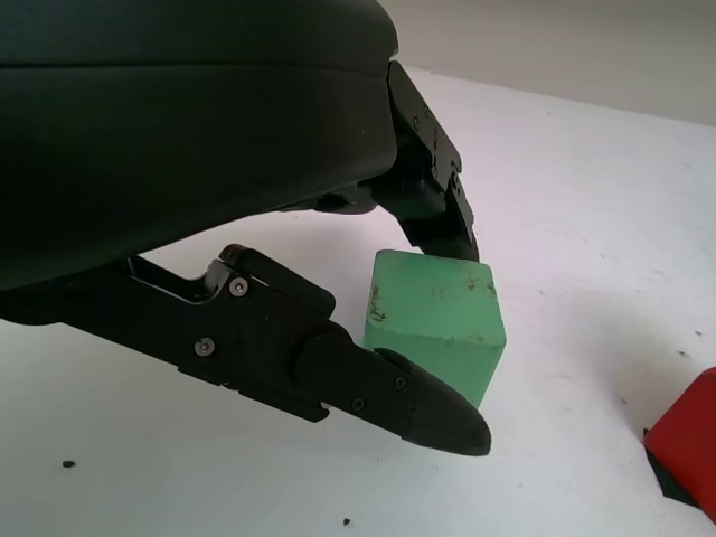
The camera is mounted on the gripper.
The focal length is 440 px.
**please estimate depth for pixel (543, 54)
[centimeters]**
approximately 49.6 cm

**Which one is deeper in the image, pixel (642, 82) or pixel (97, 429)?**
pixel (642, 82)

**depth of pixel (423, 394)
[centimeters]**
approximately 10.1 cm

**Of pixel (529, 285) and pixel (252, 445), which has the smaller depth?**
pixel (252, 445)

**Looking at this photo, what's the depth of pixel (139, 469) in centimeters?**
approximately 15.1 cm

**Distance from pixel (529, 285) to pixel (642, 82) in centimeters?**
approximately 39.2 cm

